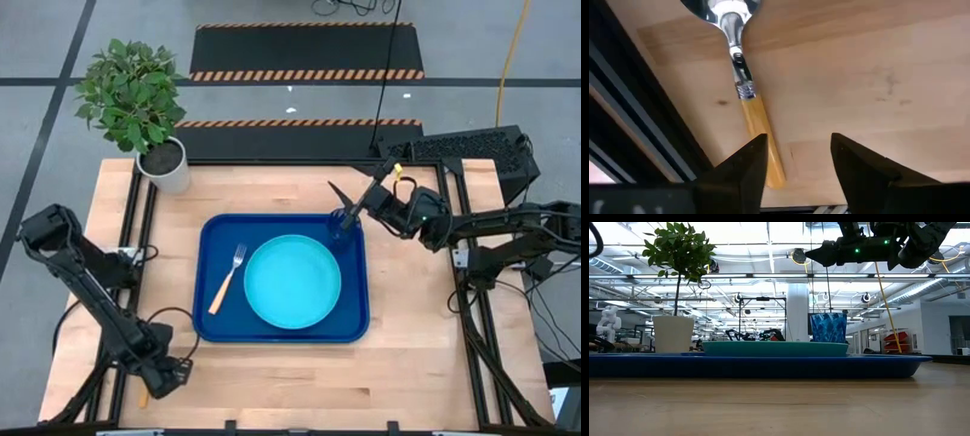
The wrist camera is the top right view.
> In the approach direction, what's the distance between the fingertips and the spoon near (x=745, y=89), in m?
0.017
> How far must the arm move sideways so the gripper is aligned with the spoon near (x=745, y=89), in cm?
3.2 to the left
